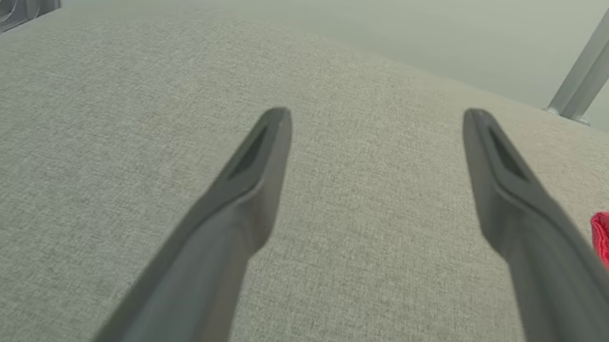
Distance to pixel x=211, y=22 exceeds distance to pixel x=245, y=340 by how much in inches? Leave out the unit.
8.7
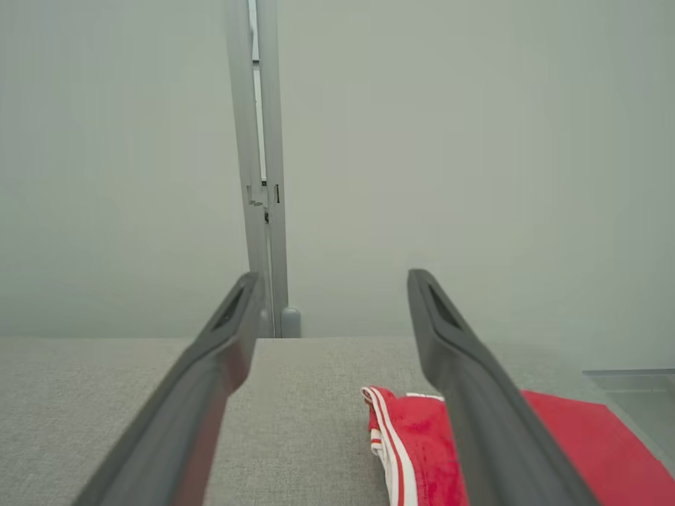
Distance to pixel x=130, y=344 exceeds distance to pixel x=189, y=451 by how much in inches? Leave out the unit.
15.2
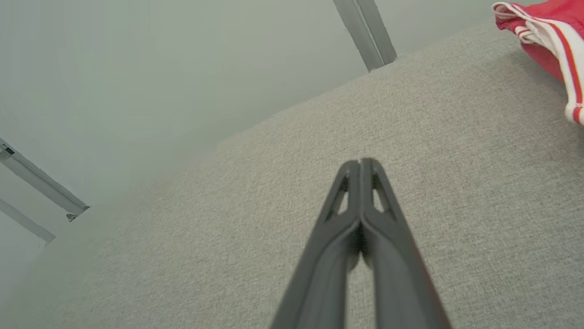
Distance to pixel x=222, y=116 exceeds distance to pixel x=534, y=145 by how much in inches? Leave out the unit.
26.4
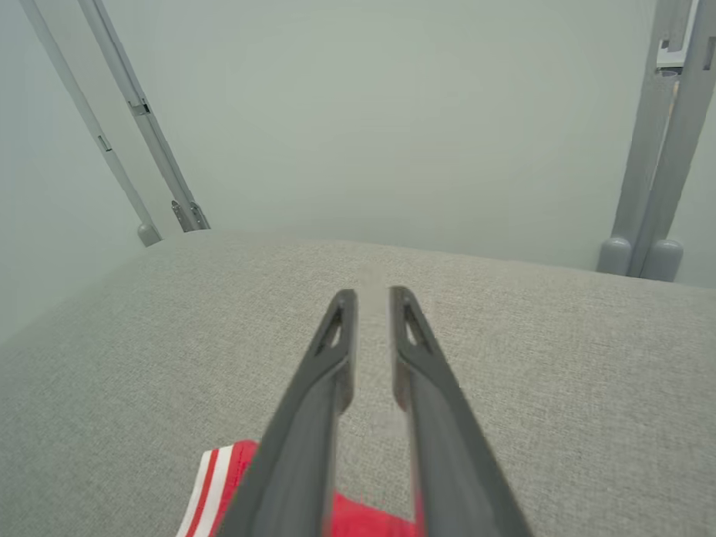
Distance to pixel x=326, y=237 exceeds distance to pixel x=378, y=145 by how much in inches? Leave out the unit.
7.7
